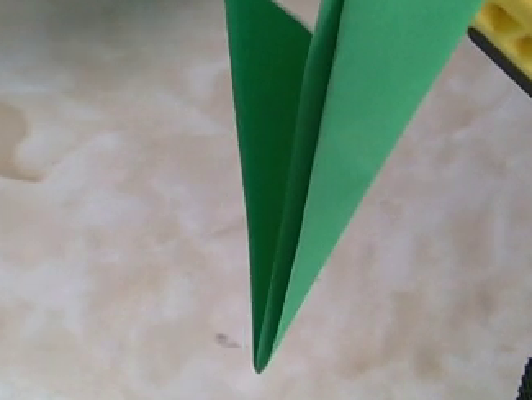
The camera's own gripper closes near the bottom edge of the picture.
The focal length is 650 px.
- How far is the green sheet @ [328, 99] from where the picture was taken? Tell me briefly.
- Looks like 13.7 centimeters.
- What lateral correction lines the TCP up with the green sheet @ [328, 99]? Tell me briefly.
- It's 2.7 centimeters right.
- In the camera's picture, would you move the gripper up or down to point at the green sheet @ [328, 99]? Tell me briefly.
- Up from the camera's view.
